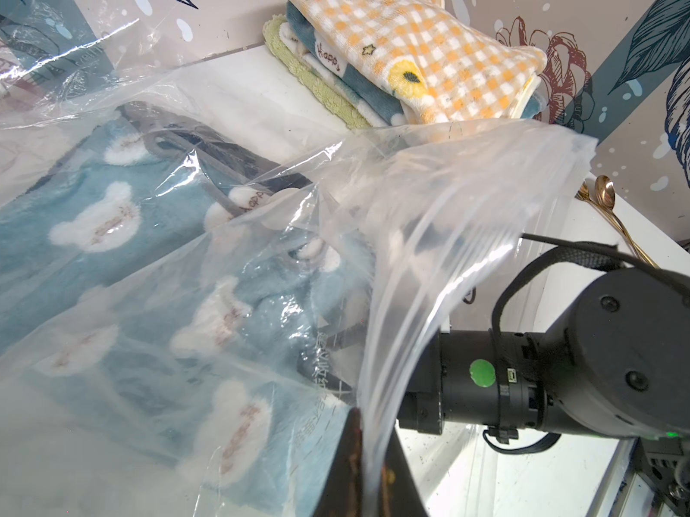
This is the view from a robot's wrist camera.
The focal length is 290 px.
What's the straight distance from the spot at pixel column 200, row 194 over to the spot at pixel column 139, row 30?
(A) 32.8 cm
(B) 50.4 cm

A

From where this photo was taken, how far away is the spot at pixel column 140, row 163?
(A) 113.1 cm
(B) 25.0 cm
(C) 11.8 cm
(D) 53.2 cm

B

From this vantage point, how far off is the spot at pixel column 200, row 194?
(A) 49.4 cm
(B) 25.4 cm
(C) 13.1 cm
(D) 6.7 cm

B

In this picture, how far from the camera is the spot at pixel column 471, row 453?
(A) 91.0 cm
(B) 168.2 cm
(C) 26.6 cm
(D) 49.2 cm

C

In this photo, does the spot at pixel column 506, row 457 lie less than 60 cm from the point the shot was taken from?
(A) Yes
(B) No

A

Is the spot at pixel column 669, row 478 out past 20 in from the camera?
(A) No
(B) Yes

A

